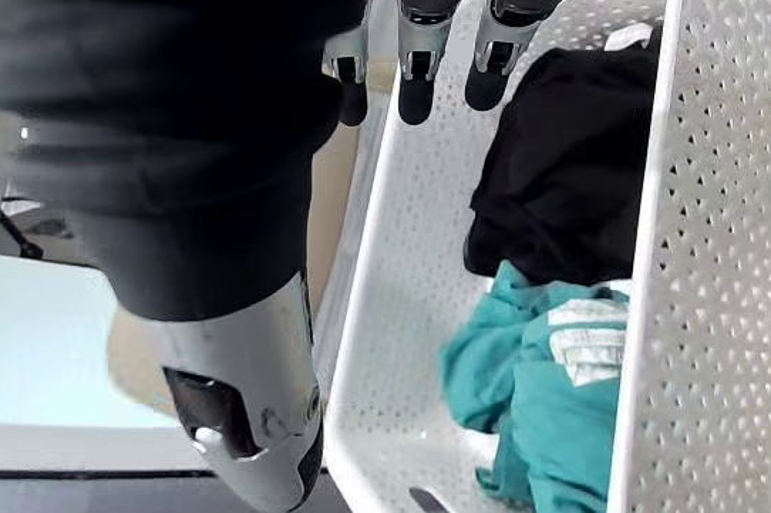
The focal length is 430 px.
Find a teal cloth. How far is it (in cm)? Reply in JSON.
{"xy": [569, 434], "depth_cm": 21.0}
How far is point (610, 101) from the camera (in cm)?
24.0
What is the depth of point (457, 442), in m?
0.352
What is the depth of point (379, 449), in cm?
35.1
